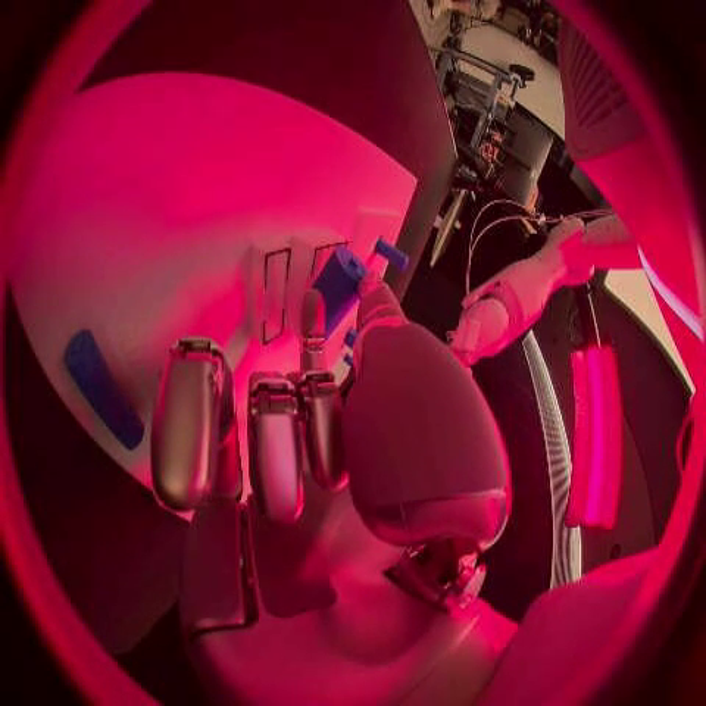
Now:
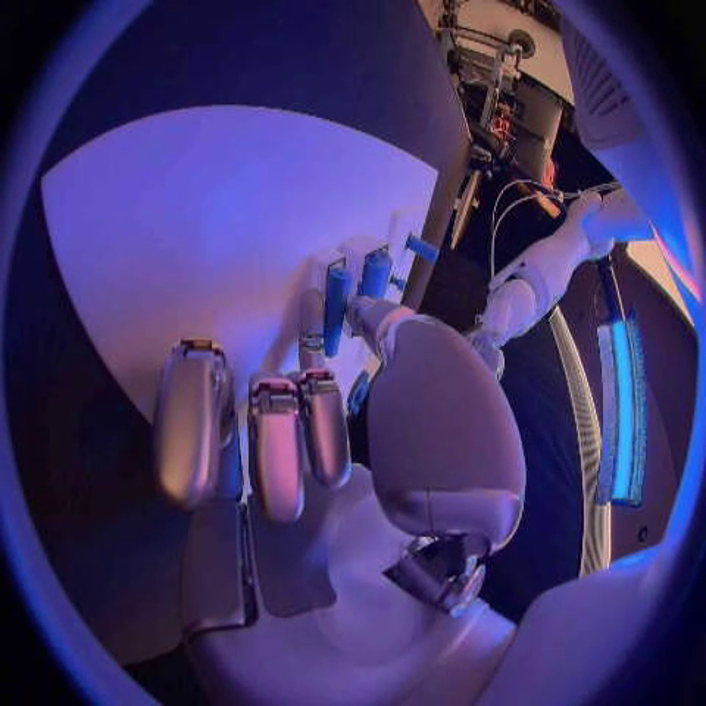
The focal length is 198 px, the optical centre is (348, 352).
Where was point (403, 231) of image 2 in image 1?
[371, 234]
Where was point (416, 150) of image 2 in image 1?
[394, 151]
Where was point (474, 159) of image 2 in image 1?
[458, 178]
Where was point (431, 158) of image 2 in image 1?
[410, 163]
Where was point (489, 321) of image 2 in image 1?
[459, 338]
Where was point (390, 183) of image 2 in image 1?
[359, 178]
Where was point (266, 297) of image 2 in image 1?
[198, 284]
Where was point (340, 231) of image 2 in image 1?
[293, 220]
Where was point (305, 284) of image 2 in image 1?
[247, 275]
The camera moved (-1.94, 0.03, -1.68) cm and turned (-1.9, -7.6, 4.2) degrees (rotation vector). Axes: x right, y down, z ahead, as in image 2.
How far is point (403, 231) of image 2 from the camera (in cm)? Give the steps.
Match in image 1: (371, 234)
Lens distortion: too large to triangulate
Estimated depth ≈ 22.7 cm
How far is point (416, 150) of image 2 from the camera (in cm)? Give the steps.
Match in image 1: (394, 151)
Lens distortion: too large to triangulate
Estimated depth ≈ 17.1 cm
